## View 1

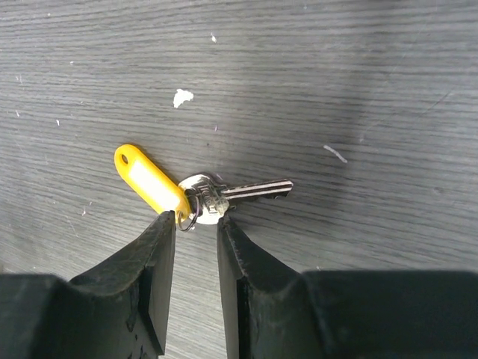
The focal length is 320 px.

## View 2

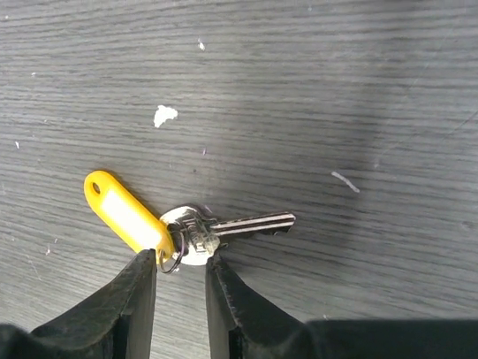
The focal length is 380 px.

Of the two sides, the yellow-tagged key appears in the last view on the left.
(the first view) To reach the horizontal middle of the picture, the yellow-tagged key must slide right.
